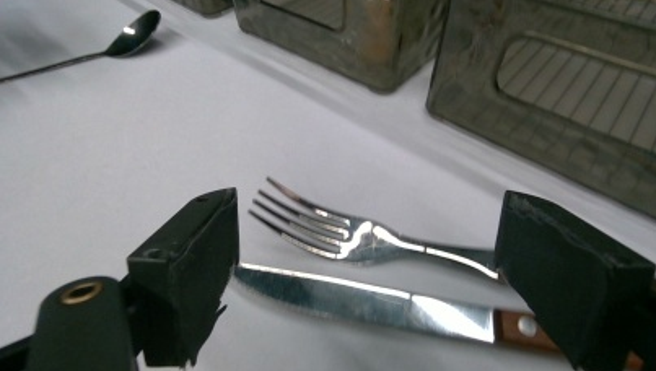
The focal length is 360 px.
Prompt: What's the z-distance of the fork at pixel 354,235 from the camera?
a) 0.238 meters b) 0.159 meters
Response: b

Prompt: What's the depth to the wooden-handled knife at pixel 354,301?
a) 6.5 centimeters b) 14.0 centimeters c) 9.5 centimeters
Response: b

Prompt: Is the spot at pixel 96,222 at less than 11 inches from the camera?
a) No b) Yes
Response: b

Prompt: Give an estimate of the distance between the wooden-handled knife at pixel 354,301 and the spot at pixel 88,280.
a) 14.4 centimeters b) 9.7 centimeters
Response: b

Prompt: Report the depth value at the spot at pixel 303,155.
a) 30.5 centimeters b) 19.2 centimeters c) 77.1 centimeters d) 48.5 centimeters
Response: b

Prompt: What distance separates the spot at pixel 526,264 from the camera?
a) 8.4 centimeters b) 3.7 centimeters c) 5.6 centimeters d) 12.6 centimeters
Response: a

